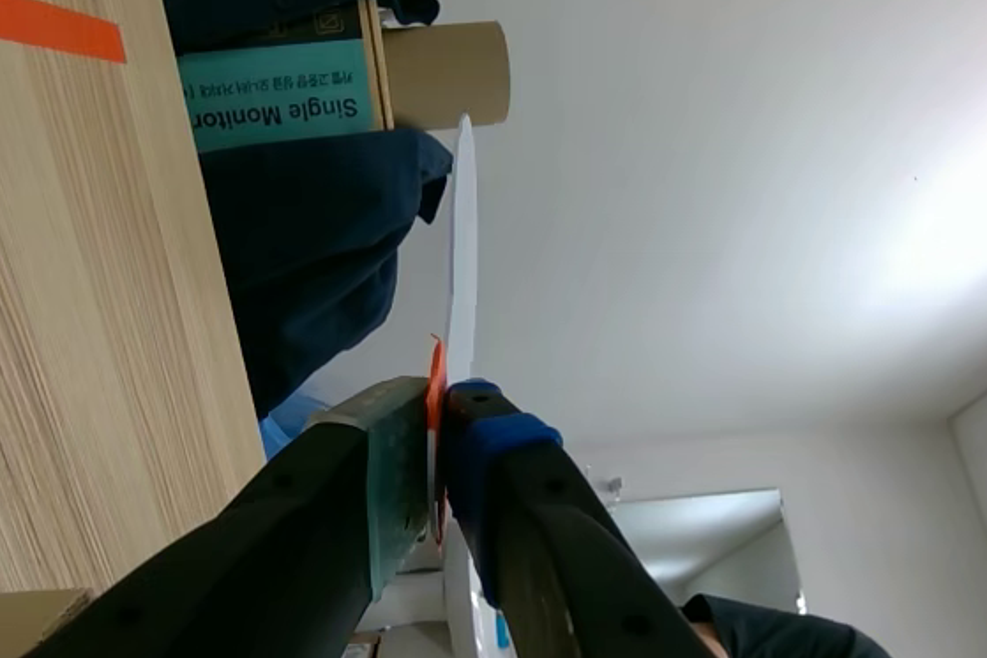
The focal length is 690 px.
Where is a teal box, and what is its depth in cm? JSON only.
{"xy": [295, 90], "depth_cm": 49.9}
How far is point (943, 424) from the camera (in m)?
2.290
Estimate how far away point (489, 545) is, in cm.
10.5
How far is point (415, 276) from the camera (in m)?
1.476
